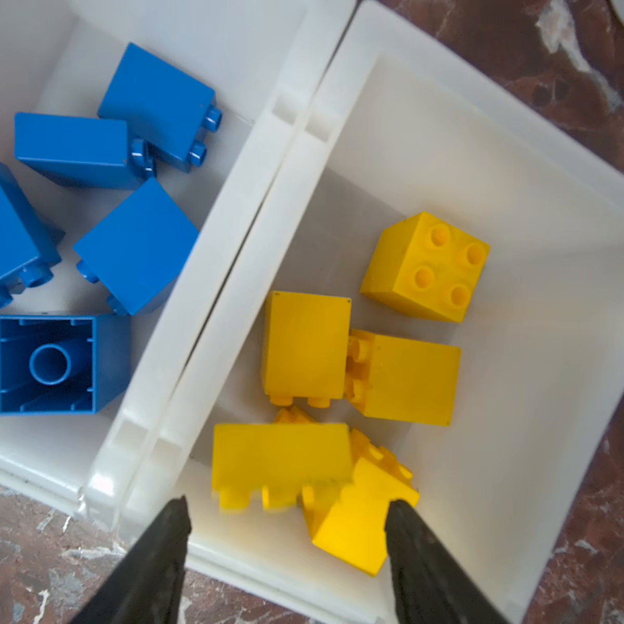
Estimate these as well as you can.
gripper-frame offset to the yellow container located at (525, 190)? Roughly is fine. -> right 8 cm, up 7 cm, forward 6 cm
